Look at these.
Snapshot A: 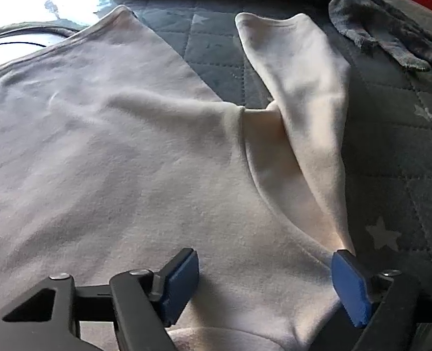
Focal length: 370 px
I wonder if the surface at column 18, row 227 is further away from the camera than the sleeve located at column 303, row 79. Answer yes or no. no
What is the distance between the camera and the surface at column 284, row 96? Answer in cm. 23.4 cm
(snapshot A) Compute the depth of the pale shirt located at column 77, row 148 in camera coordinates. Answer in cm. 21.8 cm
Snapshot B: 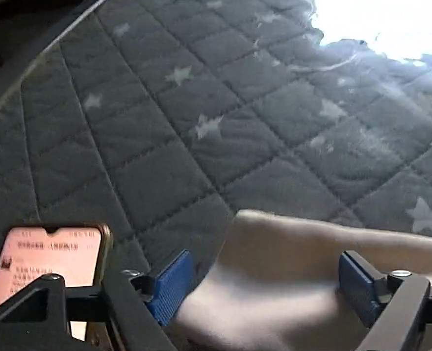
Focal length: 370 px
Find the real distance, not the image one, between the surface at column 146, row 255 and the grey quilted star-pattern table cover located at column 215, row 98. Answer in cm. 13.3 cm
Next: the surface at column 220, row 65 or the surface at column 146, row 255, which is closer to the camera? the surface at column 146, row 255
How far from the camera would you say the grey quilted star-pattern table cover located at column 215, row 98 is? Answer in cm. 27.3 cm
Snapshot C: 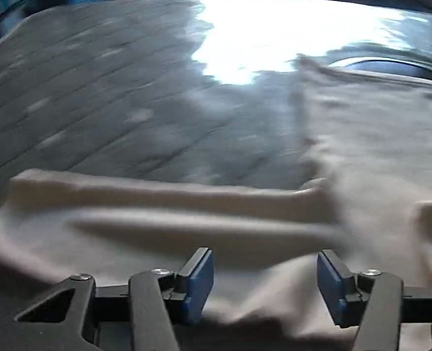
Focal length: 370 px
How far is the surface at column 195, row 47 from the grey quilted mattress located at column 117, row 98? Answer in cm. 13.5 cm
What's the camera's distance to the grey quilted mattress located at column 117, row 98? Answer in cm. 35.8 cm
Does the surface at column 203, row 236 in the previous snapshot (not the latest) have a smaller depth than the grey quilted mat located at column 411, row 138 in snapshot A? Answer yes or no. yes
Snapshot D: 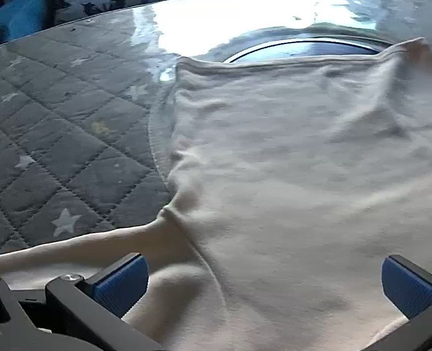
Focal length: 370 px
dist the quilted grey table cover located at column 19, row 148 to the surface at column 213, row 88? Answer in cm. 20.4 cm
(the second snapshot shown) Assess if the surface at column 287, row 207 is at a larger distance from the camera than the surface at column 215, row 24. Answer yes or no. no
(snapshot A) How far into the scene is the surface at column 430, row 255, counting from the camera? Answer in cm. 17.3 cm
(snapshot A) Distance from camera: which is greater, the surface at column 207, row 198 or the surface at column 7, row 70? the surface at column 7, row 70
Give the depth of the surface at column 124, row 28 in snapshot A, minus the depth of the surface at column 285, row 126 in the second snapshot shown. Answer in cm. 7.5 cm
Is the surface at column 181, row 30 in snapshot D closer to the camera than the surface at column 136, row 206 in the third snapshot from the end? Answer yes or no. no
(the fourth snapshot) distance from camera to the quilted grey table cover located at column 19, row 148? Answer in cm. 32.7 cm
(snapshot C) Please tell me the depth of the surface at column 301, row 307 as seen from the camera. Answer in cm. 18.8 cm
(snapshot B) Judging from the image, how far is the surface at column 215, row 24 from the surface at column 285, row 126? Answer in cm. 17.2 cm
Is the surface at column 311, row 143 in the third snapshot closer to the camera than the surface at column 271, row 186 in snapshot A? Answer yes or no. no
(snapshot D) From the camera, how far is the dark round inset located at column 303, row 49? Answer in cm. 38.4 cm
